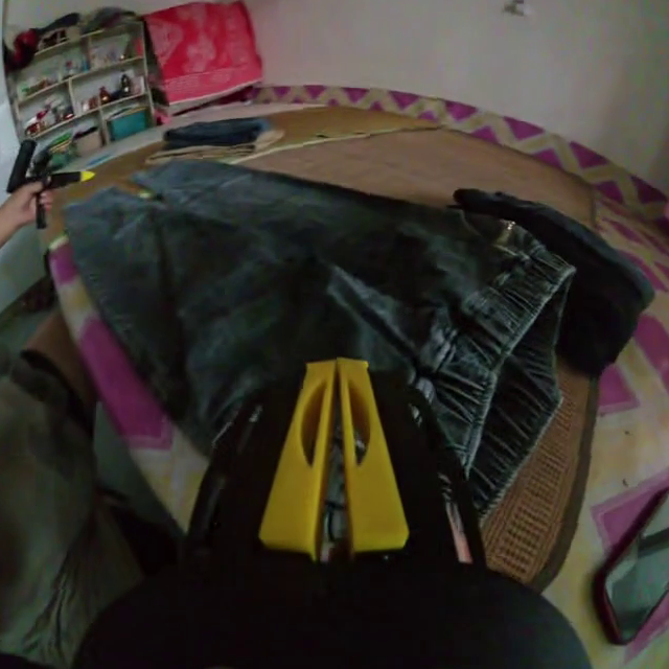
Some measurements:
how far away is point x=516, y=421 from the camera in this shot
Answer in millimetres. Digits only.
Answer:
230
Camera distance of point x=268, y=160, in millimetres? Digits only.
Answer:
799
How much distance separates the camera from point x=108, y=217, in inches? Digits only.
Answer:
22.8
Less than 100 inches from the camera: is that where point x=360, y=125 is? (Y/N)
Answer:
Y
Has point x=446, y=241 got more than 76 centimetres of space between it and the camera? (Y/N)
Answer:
N
